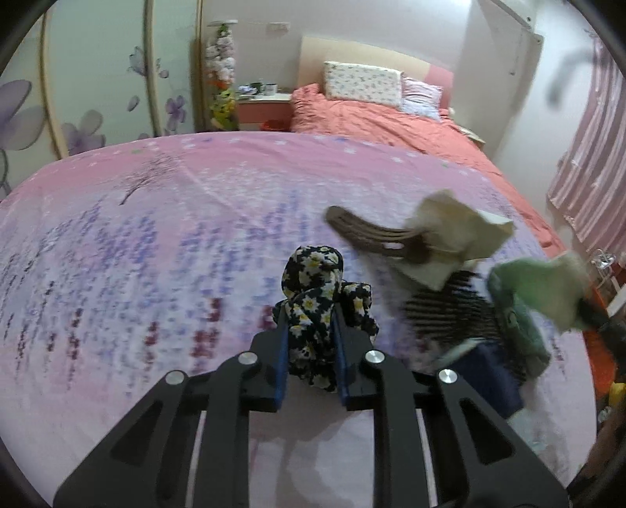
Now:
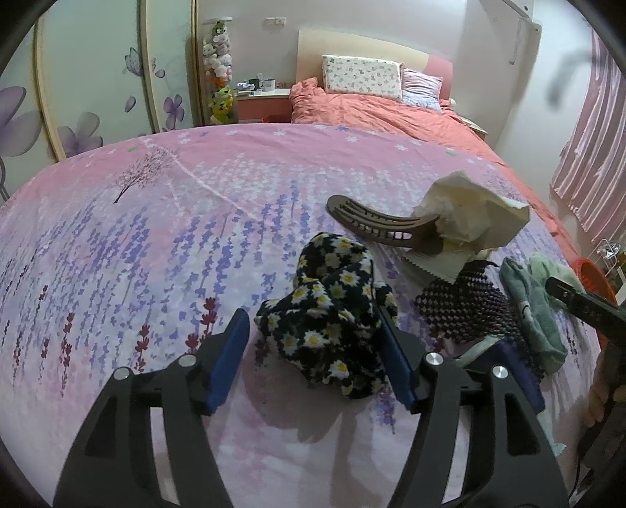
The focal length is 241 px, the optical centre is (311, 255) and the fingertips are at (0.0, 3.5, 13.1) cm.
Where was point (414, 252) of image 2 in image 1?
[403, 261]
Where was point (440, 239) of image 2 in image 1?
[428, 250]
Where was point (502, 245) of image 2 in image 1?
[487, 256]
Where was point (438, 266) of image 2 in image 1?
[426, 275]
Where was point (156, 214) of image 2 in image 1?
[163, 218]
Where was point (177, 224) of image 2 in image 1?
[183, 228]
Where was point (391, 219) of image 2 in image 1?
[383, 231]
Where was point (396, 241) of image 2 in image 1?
[387, 251]
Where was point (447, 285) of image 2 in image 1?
[434, 292]
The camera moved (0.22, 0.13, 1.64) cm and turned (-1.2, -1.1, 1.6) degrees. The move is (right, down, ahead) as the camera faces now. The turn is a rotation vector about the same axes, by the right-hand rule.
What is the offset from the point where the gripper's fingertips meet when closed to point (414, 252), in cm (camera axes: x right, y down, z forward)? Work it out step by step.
In image 1: (403, 261)
Lens distortion: small
With the camera's turn undone = (403, 261) rotated by (1.2, 1.1, -1.6) degrees = (408, 253)
Parallax in x = 408 - 414 = -6 px, too small to triangulate
Estimated depth ~ 16.1 cm
Right of the camera ~ 7.4 cm
Down from the camera ~ -0.2 cm
Offset = (right, down, depth) - fingertips = (7.4, -0.2, 16.1) - (0.0, 3.5, 13.1) = (7.4, -3.7, 3.0) cm
Would closing now pinch that exact spot? no
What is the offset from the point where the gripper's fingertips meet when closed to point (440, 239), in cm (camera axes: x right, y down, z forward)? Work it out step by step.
In image 1: (428, 250)
Lens distortion: too large to triangulate
Estimated depth ~ 15.3 cm
Right of the camera ~ 9.2 cm
Down from the camera ~ -1.1 cm
Offset = (right, down, depth) - fingertips = (9.2, -1.1, 15.3) - (0.0, 3.5, 13.1) = (9.2, -4.6, 2.2) cm
Would closing now pinch that exact spot? no
